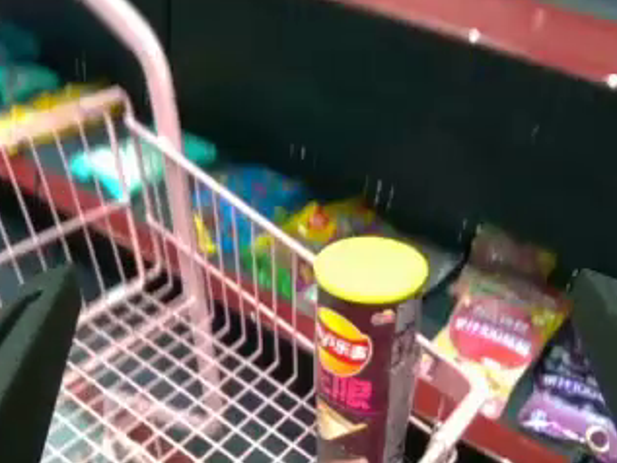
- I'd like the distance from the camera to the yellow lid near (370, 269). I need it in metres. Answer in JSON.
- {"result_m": 0.388}
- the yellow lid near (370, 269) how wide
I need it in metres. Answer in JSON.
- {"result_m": 0.069}
